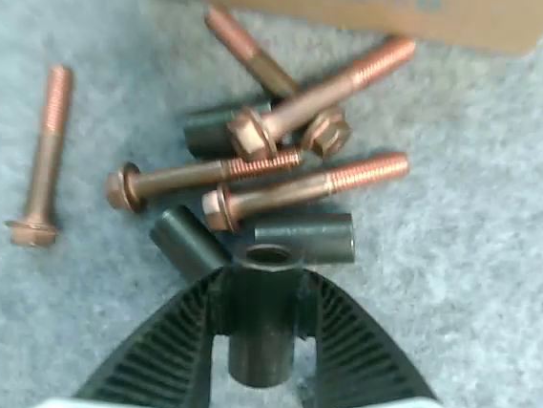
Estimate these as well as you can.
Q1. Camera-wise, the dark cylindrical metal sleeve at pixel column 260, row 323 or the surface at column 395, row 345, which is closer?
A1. the surface at column 395, row 345

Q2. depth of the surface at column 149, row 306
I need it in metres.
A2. 0.171 metres

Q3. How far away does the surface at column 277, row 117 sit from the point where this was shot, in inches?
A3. 5.5 inches

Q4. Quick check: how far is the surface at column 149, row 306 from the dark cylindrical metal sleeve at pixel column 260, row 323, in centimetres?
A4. 7.1 centimetres

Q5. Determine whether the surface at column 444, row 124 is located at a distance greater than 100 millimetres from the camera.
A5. yes

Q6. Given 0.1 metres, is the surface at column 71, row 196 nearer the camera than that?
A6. no

